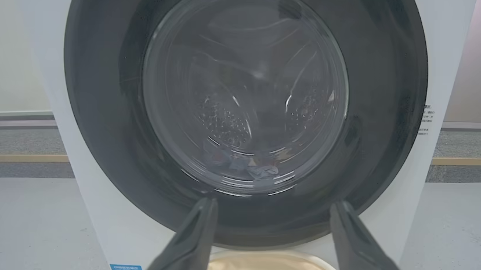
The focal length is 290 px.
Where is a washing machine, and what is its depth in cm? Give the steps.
Pixel: (249, 87)
Opposite edges: (59, 128), (440, 128)
Size in pixels = 440 − 59 = 381 px
Actual size ≈ 59.2 cm
Distance from the camera = focal length × actual size ÷ size in pixels = 290 × 59.2 ÷ 381 = 45.1 cm
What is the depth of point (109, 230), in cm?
54.7
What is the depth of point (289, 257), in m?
0.54
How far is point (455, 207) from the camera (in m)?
1.03
